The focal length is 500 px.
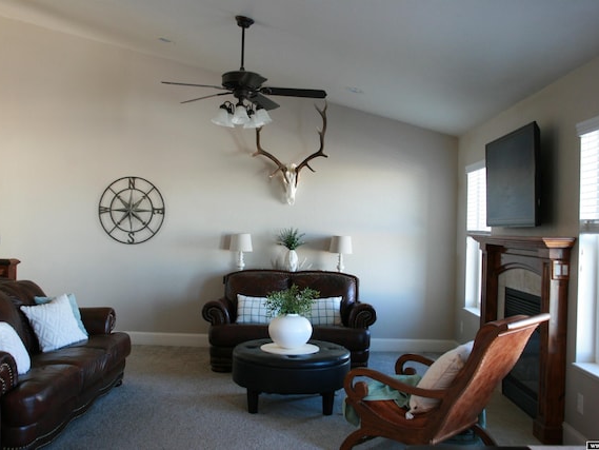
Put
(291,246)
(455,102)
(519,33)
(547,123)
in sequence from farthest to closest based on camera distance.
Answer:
1. (291,246)
2. (455,102)
3. (547,123)
4. (519,33)

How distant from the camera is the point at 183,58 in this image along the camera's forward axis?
573 cm

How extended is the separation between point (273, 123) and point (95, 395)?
358 centimetres

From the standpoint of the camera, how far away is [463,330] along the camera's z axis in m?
5.54

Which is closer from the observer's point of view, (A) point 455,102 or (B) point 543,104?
(B) point 543,104

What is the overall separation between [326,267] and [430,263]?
3.97 feet

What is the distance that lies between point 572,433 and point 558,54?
2387mm

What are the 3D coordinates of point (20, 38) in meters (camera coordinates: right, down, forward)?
(-3.35, -2.24, 5.94)

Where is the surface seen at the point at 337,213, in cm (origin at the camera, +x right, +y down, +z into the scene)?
(45, -14, 595)

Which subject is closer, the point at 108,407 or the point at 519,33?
the point at 519,33

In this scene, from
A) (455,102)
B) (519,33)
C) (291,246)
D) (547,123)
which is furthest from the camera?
(291,246)

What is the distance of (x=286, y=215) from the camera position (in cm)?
593

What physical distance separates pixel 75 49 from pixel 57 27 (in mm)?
285

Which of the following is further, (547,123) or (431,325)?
(431,325)

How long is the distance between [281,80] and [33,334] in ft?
11.4

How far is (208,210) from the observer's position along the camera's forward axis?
5.95 metres

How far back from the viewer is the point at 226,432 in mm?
3410

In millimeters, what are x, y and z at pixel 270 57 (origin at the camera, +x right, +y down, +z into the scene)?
(-281, -1590, 4749)

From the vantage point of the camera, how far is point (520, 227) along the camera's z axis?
3.88 m

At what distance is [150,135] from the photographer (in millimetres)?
5962

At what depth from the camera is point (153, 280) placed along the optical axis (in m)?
5.95

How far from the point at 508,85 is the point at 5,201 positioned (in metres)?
5.62

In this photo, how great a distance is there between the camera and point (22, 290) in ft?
13.2
